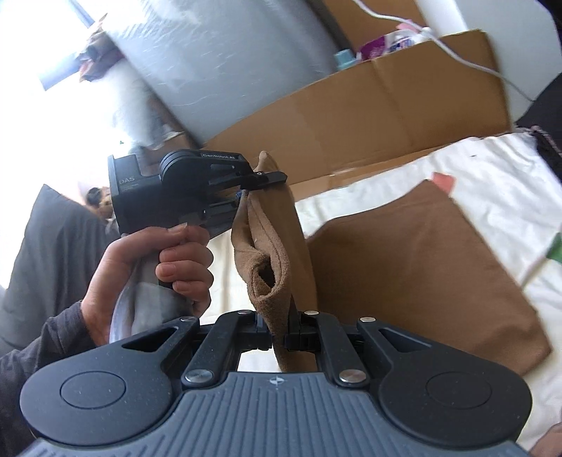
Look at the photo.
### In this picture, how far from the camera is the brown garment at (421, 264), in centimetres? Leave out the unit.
29.5

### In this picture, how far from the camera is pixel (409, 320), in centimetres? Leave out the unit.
26.0

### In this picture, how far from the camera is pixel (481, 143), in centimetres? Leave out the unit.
32.3

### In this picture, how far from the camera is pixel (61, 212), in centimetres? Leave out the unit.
57.6

